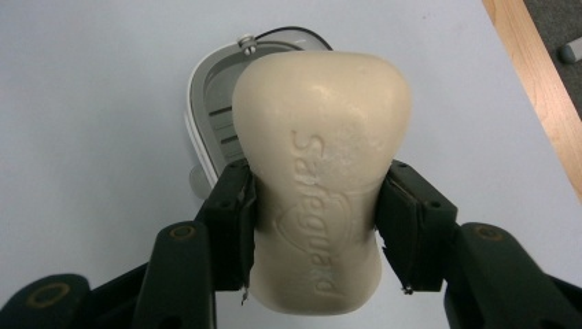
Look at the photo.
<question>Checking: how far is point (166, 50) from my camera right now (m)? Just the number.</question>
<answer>0.199</answer>
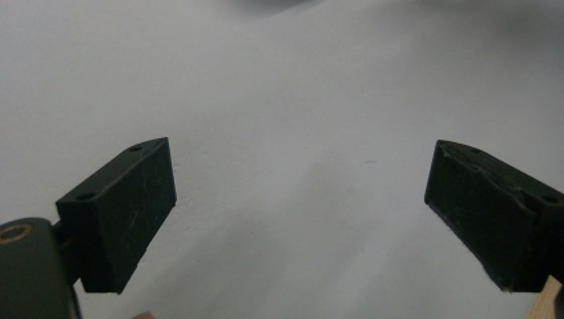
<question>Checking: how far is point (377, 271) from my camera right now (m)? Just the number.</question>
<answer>0.136</answer>
